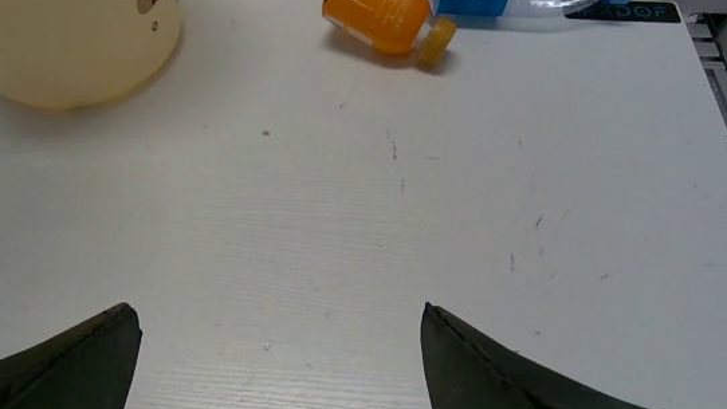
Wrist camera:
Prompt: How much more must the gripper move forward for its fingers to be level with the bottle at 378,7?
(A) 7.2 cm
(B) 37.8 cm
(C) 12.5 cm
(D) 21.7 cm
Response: B

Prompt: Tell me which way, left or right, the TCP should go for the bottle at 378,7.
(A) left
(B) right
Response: B

